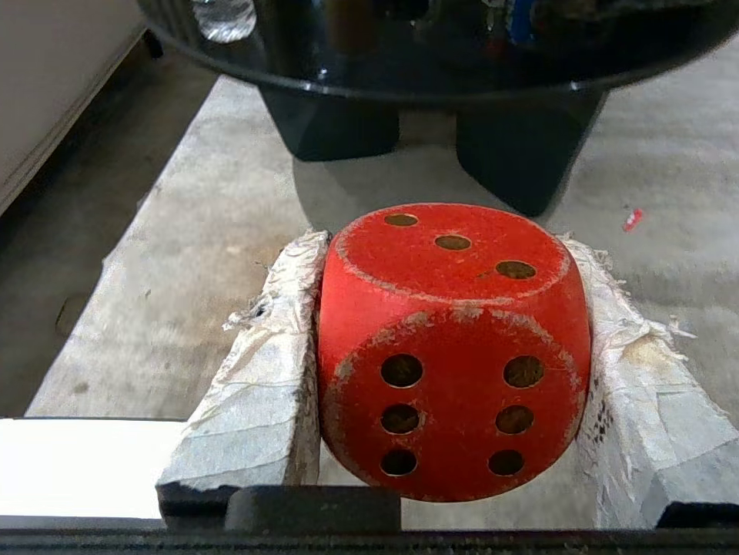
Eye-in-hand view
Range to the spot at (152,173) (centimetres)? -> 113.5 cm or so.
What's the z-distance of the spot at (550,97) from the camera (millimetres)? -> It's roughly 487 mm from the lens.
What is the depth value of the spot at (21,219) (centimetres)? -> Estimated at 107.4 cm.
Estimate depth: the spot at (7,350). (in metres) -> I'd estimate 0.883 m.
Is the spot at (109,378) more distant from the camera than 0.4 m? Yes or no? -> Yes
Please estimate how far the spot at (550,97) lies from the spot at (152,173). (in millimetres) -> I get 931 mm.
